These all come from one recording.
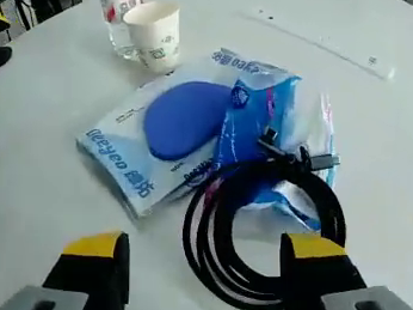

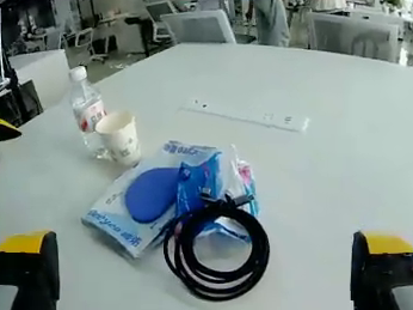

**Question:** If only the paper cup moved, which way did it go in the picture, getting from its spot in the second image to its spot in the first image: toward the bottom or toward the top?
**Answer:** Toward the top.

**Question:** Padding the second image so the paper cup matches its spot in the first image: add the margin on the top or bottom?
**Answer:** Bottom.

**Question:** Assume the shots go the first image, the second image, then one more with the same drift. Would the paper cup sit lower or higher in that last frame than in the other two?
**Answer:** Lower.

